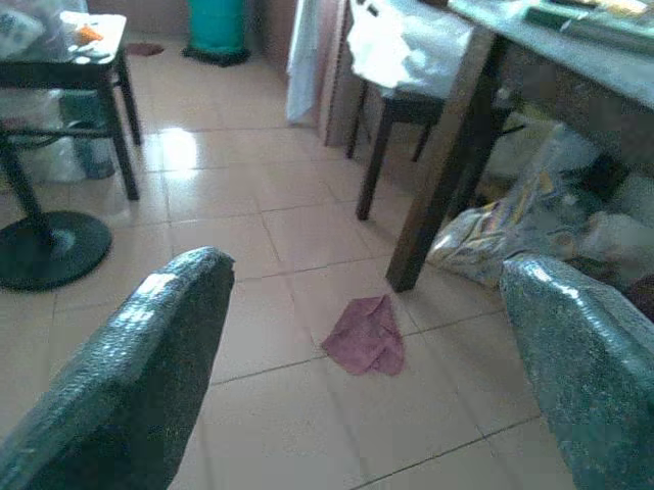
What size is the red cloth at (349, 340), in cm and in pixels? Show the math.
Actual span ~ 20.7 cm
Opposite edges: (322, 344), (400, 333)
Apparent span = sqrt((400 - 322)**2 + (344 - 333)**2) = 79 px
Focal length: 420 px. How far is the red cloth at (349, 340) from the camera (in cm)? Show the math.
Distance = focal length * actual span / apparent span = 420 * 20.7 / 79 = 110.1 cm
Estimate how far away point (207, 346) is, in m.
0.087
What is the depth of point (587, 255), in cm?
108.1
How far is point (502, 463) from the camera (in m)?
0.879
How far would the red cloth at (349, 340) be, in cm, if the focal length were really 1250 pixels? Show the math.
Distance = focal length * actual span / apparent span = 1250 * 20.7 / 79 = 327.5 cm
